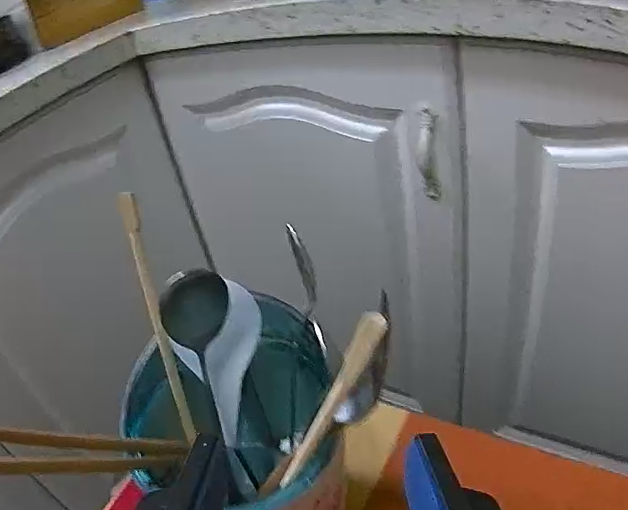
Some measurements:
[INFO] point 288,5 vs point 262,381 nearer: Point 262,381.
[INFO] measured depth of point 252,491: 0.271 m.
[INFO] farther of point 193,34 and point 100,233: Point 100,233.
[INFO] point 152,89 observed depth: 0.712 m.
[INFO] camera depth of point 183,169: 0.784 m.
[INFO] distance between point 262,381 and point 100,233: 0.492 m.
[INFO] point 288,5 to point 183,169 dist: 0.359 m.
